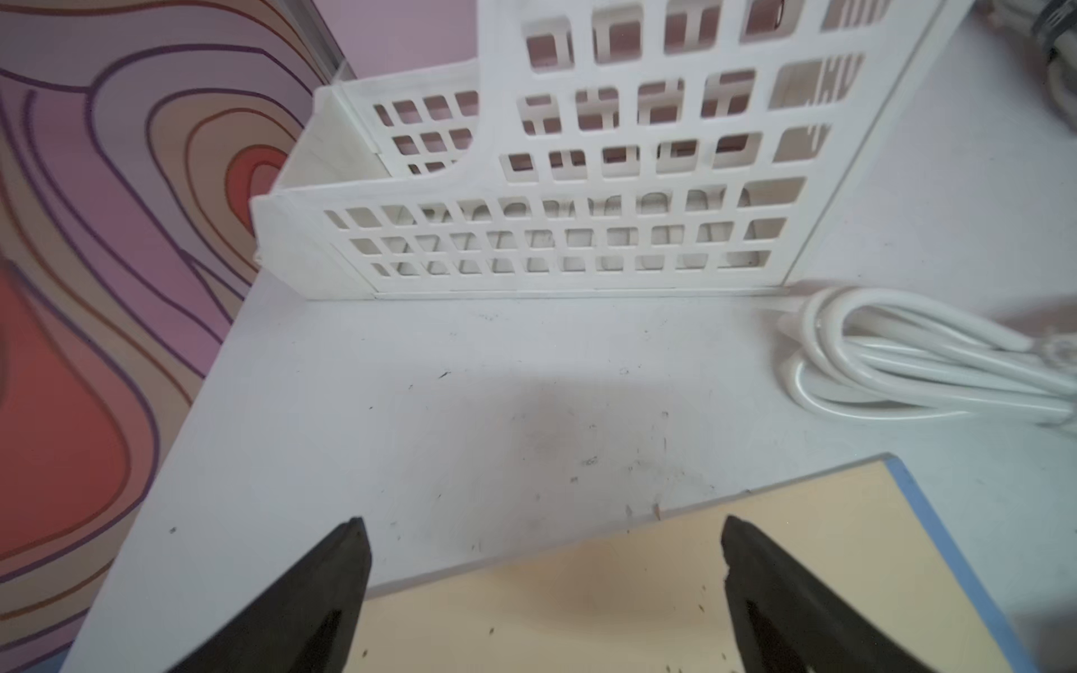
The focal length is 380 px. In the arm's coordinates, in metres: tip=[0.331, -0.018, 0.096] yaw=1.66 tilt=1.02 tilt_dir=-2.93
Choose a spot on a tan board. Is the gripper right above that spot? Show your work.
Tan board: at (641, 582)
Spot straight below the gripper: (578, 555)
Offset right in the image ≈ 0.026 m
Offset up in the image ≈ -0.009 m
Image right, in the arm's axes = (cos(yaw), sin(yaw)) = (cos(1.66), sin(1.66)) = (-0.089, 0.996)
Image up, in the arm's axes = (-sin(yaw), cos(yaw)) = (-0.996, -0.089)
Move = offset right * image right + offset up * image up = 0.026 * (-0.089, 0.996) + (-0.009) * (-0.996, -0.089) = (0.007, 0.027) m
New position = tip + move = (0.331, -0.018) + (0.007, 0.027) = (0.338, 0.009) m
Distance to move = sqrt(0.007^2 + 0.027^2) = 0.028 m
Lined up (within 0.02 m)? 0.028 >= 0.02, so no
